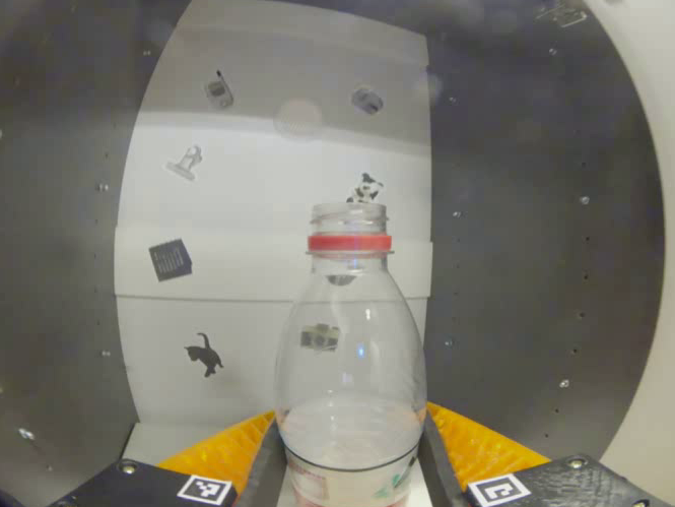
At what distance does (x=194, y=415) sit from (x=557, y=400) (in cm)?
36.6

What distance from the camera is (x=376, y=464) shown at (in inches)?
3.67

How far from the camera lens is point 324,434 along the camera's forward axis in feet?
0.32

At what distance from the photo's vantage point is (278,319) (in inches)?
13.00

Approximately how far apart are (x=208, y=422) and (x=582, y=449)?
375 mm

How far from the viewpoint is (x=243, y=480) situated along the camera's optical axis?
0.250ft

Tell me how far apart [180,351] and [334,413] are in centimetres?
26.6

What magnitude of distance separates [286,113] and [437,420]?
0.35 meters

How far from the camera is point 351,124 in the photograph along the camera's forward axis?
1.177ft

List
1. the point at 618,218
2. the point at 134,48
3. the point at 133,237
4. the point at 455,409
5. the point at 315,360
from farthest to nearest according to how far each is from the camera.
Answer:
the point at 455,409, the point at 133,237, the point at 134,48, the point at 618,218, the point at 315,360

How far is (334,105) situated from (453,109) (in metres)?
0.15

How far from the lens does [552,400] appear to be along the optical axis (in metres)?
0.20

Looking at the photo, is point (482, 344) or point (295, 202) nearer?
point (482, 344)

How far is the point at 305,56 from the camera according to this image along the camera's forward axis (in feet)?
1.11

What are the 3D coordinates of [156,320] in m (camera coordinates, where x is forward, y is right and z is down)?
(0.290, -0.186, 0.078)

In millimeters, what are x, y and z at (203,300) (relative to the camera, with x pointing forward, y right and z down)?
(306, -136, 54)

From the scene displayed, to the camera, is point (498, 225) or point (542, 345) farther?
point (498, 225)

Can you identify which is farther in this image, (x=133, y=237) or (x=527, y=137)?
(x=133, y=237)

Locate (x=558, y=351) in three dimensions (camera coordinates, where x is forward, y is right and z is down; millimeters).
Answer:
(203, 175, 89)

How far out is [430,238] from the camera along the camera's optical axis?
38.9 cm

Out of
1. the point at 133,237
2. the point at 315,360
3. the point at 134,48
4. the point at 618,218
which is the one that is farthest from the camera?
the point at 133,237

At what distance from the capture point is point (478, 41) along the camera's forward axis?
279 millimetres

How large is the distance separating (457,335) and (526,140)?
9.51 inches
